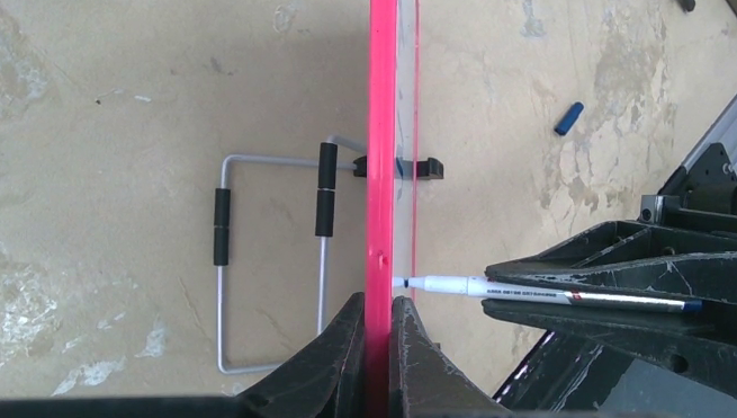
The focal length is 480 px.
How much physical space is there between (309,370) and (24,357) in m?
0.292

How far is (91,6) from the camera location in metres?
0.314

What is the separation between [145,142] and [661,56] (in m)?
0.548

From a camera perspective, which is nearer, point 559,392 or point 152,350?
point 152,350

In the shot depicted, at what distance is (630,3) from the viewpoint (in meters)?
0.520

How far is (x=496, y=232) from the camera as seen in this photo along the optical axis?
442 mm

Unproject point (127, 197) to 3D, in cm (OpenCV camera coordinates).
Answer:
(-15.3, -0.7, 32.1)

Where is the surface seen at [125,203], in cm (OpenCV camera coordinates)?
(-15.4, -0.3, 32.0)

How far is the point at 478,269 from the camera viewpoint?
0.434m

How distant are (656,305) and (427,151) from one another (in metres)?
0.255

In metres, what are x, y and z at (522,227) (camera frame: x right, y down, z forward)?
(0.149, 0.017, 0.455)

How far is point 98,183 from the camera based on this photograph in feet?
1.034

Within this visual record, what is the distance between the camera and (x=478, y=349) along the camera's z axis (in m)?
0.434

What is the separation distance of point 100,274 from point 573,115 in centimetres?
43.0

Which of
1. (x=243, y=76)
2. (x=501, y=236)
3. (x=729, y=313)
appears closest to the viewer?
(x=729, y=313)

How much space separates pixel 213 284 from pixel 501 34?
33.2cm

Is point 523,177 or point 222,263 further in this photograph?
point 523,177

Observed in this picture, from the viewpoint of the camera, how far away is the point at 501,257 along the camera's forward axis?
0.445 meters

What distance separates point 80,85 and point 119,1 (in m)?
0.059

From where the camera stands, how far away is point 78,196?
0.311m

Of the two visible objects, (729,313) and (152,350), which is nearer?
(729,313)

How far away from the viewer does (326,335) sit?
0.106 meters

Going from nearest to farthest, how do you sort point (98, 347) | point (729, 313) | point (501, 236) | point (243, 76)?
1. point (729, 313)
2. point (98, 347)
3. point (243, 76)
4. point (501, 236)
